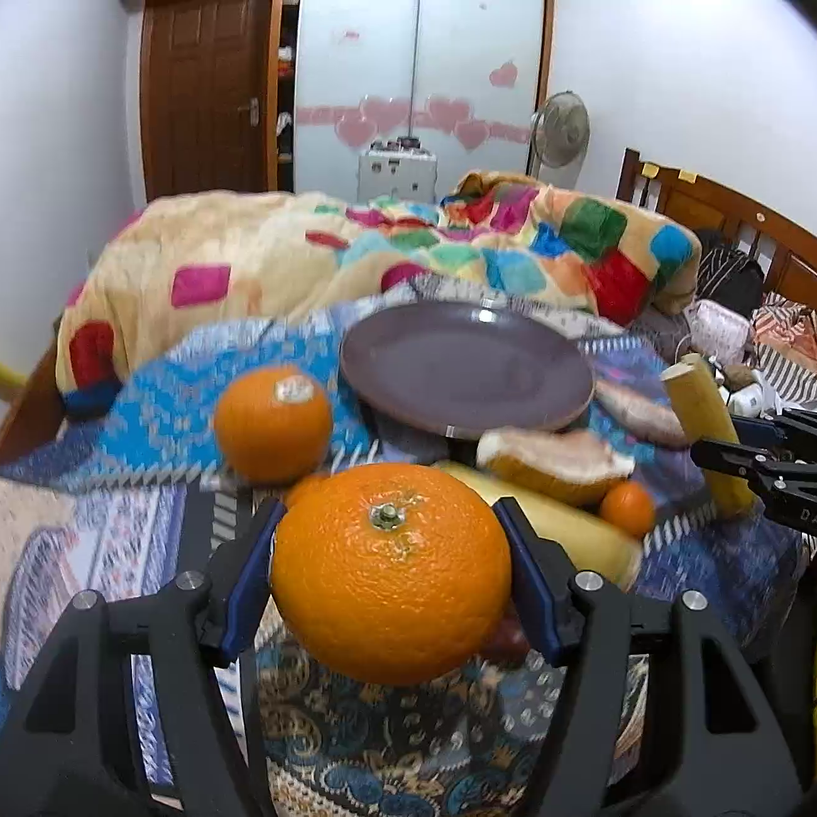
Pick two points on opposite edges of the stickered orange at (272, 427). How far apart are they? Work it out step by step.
True span: about 6.3 cm
Opposite edges: (218, 445), (331, 408)
Span in the image = sqrt((331 - 218)^2 + (445 - 408)^2) = 119 px
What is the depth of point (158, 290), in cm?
49.3
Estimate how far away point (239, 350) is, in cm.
30.9
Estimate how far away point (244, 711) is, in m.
0.108
